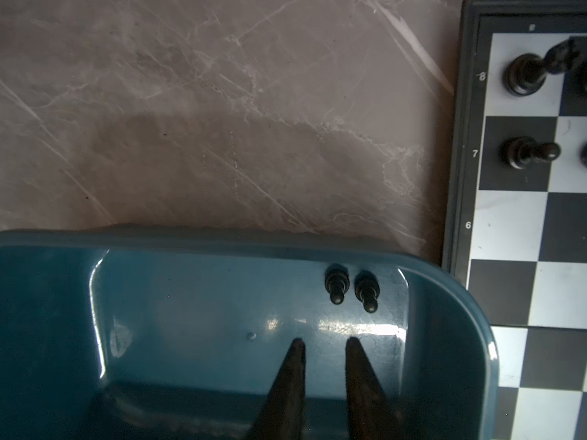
From the wrist camera's view, on which side of the gripper, right or left, could another object sit without sharing the black pawn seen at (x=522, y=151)'s side?
left

Swinging the camera left or right would put the black pawn closer to the centre of view. Which is it?
right

Which way, left or right, should you tell someone standing behind the camera and facing the same way to turn so the black chessman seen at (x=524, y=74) is straight ahead?
right

